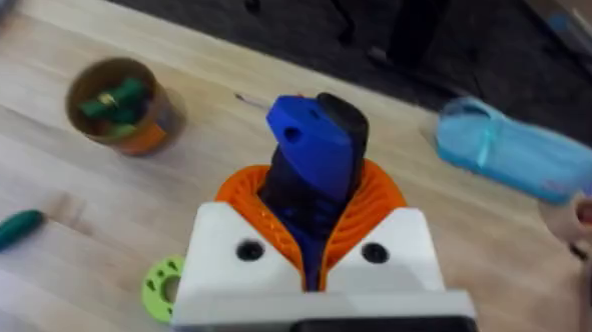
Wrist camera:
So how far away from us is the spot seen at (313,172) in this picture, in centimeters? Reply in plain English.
The spot seen at (313,172) sits about 16 cm away.
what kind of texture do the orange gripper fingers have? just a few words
ridged, with raised lines
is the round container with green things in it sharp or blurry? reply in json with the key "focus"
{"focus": "blurry"}
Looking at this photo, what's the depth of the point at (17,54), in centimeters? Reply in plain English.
It's about 71 cm away.
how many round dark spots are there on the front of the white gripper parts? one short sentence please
there are two round dark spots.
